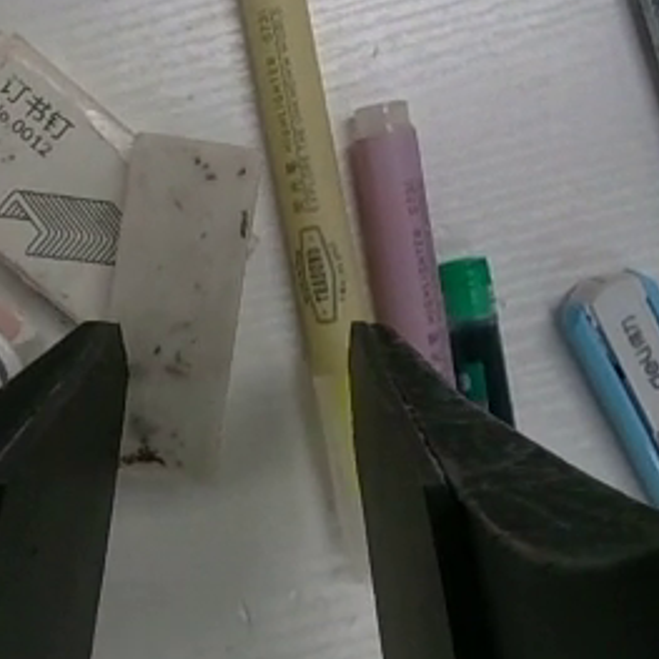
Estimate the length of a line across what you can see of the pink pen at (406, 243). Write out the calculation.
Real span ~ 1.2 cm
Edges: (367, 250), (431, 240)
Span in the image = sqrt((431 - 367)**2 + (250 - 240)**2) = 65 px
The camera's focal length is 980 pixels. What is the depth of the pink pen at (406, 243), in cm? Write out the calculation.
Distance from the camera = focal length * real span / span in the image = 980 * 1.2 / 65 = 18.1 cm
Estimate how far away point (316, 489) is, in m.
0.181
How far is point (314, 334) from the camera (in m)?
0.175
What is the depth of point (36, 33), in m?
0.176
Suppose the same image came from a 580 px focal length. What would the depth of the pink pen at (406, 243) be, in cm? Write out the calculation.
Distance from the camera = focal length * real span / span in the image = 580 * 1.2 / 65 = 10.7 cm
